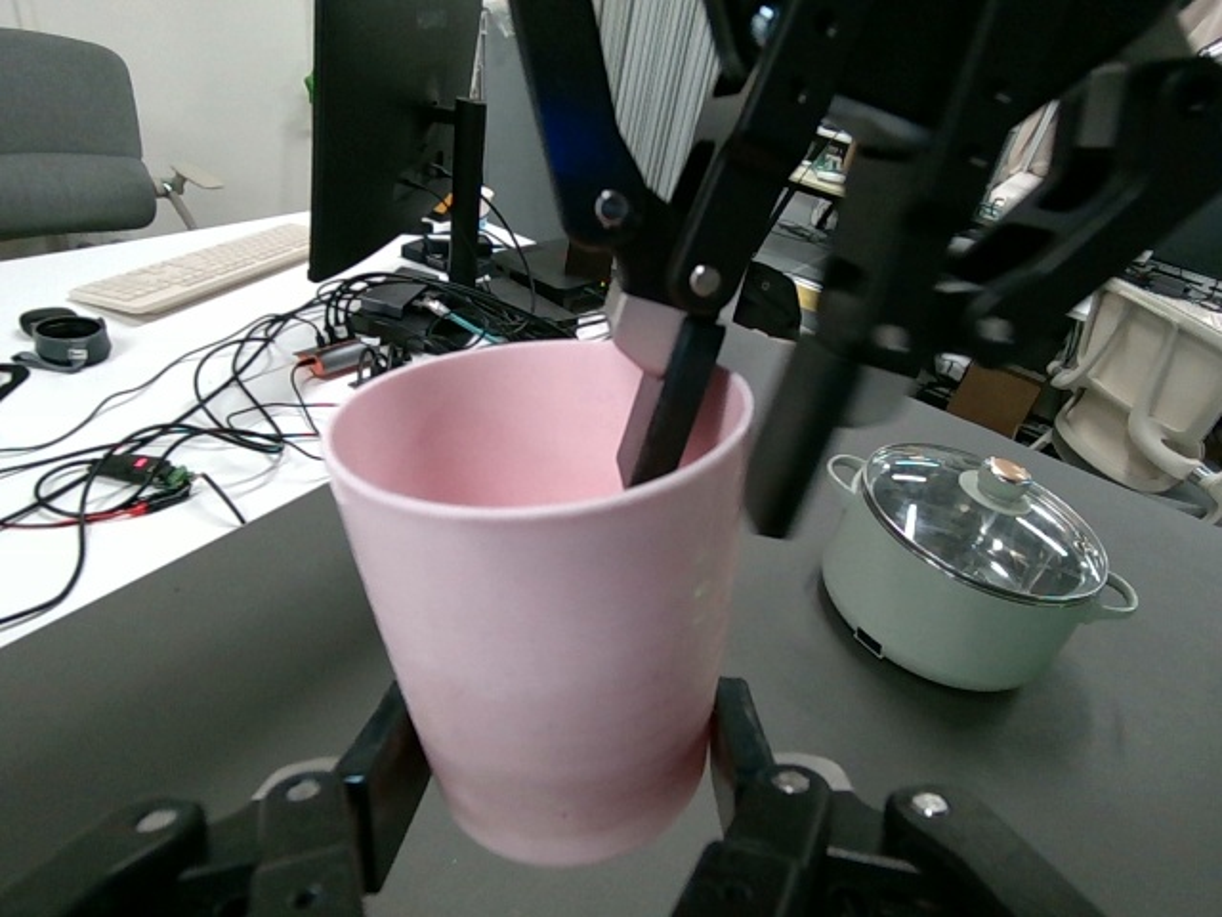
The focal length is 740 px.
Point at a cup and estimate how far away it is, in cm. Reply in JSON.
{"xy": [548, 600], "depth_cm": 9.4}
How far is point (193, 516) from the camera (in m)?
0.711
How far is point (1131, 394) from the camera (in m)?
1.710
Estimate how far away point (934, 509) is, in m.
0.693
